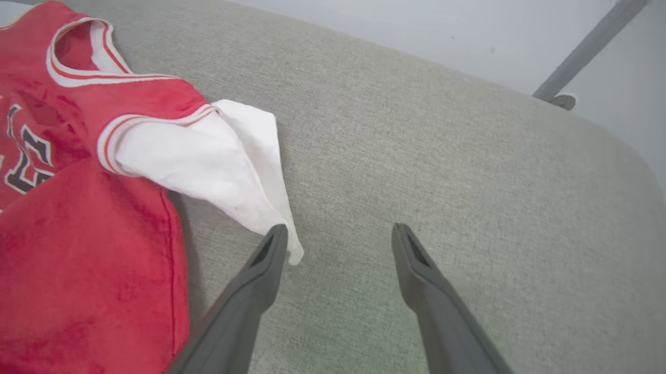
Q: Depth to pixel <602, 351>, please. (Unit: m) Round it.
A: 0.17 m.
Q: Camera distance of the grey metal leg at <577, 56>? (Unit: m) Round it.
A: 0.38 m.
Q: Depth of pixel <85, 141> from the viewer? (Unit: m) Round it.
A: 0.16 m.
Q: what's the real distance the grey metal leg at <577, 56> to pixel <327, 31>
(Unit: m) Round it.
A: 0.39 m.
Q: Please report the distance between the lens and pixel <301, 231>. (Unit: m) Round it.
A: 0.18 m.
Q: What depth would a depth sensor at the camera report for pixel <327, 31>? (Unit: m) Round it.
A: 0.29 m.
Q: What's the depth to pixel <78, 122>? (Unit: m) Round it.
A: 0.17 m.
